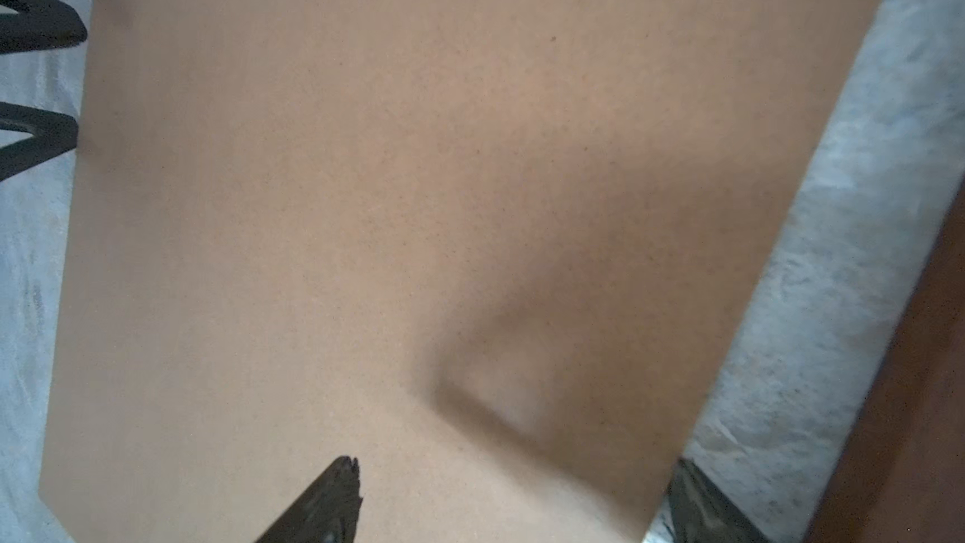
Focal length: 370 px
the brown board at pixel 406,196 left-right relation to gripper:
left
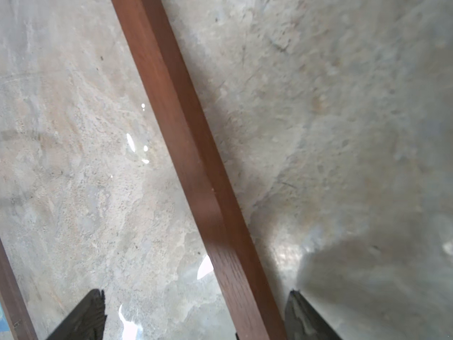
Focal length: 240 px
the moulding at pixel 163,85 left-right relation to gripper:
left
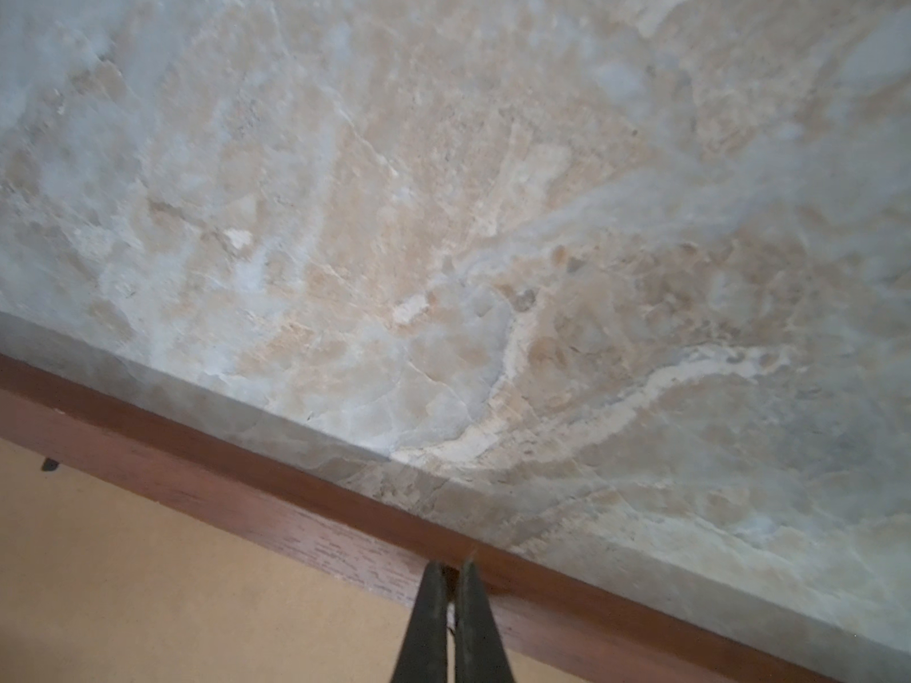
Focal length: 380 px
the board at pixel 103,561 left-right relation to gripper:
left
